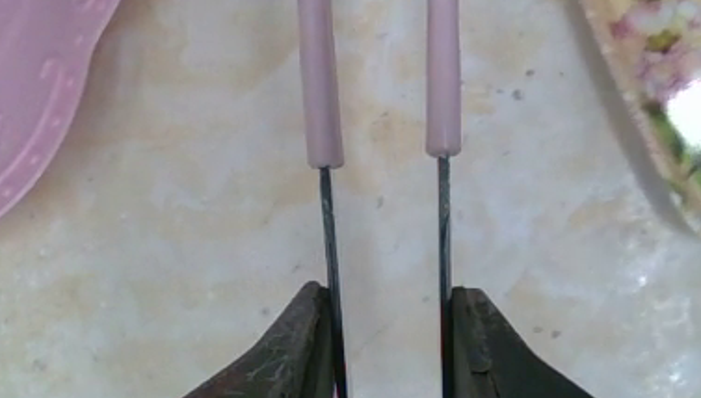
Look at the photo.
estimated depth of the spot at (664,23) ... 24 cm
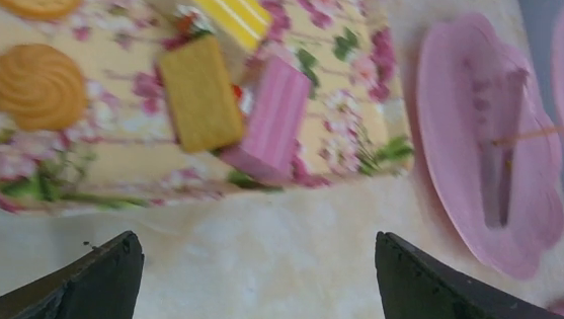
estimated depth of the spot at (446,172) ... 41 cm
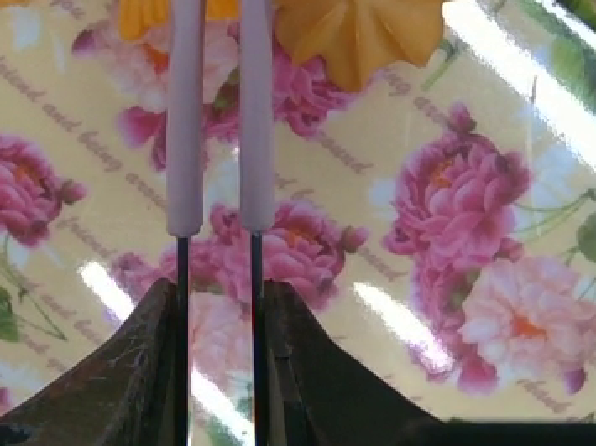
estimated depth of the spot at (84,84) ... 17 cm
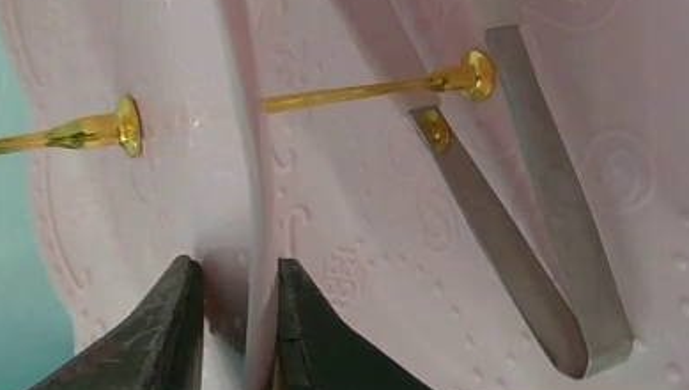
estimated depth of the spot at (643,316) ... 19 cm
